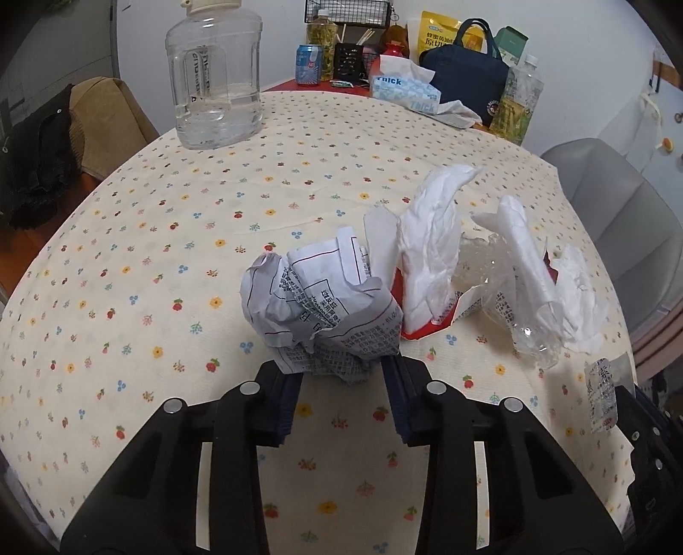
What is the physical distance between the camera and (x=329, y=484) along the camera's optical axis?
0.089m

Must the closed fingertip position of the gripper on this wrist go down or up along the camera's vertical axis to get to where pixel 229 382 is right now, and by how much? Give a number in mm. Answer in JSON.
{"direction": "down", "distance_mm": 20}

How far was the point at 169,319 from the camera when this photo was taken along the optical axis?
13.0 centimetres

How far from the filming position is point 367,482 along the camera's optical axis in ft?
0.299

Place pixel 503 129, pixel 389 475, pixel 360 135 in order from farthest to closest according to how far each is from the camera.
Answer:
1. pixel 503 129
2. pixel 360 135
3. pixel 389 475

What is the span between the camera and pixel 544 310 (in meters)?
0.099

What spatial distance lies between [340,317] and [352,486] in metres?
0.082

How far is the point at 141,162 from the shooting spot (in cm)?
24.3

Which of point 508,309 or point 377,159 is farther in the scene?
point 377,159

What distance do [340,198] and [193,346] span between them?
0.160 metres

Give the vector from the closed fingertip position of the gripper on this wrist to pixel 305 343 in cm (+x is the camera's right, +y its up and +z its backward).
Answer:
(-1.3, 0.9, 3.8)

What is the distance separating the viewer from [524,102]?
36.6cm

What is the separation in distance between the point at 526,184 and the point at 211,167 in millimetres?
429

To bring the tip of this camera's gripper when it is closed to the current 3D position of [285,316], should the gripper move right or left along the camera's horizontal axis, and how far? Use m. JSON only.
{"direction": "left", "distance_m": 0.020}

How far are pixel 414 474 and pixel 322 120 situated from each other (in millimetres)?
409

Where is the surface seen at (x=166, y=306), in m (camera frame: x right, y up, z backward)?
(-0.108, -0.020, -0.135)

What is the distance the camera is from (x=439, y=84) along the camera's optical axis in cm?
46.4

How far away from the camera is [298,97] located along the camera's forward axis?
1.405 feet

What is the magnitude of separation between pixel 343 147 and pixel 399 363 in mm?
264

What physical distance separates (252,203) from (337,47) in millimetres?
701

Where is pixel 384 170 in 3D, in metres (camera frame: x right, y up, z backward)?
(0.046, 0.108, -0.257)

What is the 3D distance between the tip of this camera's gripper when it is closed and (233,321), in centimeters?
6.0

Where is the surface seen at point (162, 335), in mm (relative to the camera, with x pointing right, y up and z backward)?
(-103, -36, -123)

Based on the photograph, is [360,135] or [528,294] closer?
[528,294]

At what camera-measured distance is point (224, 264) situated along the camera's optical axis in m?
0.160

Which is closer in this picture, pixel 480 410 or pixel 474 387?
pixel 480 410

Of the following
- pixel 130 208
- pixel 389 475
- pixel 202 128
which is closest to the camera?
pixel 389 475
